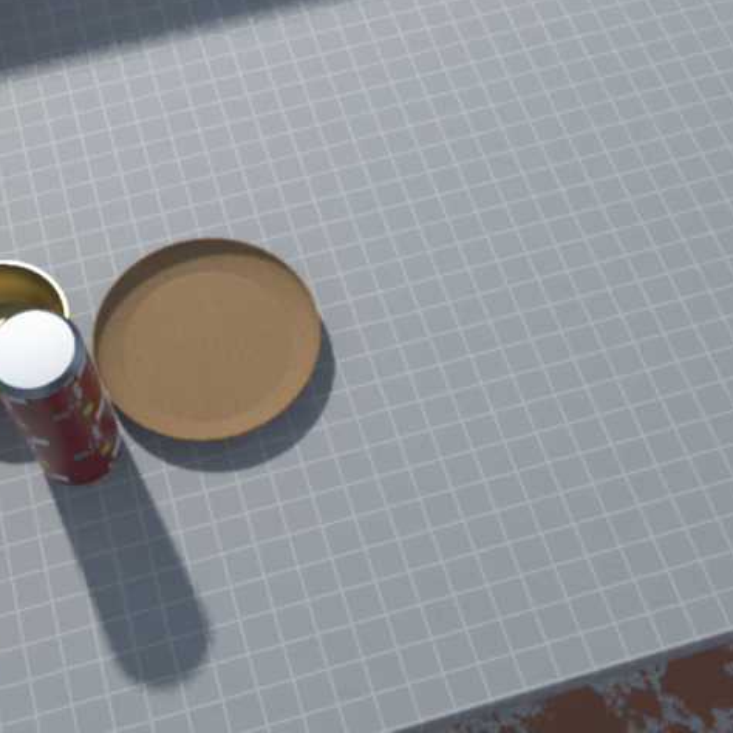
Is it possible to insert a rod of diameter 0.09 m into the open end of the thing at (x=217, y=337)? Yep.
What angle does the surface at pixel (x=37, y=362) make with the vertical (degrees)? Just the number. 90
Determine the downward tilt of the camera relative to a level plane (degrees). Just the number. 63
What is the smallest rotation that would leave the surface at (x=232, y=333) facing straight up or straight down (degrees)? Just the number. 0
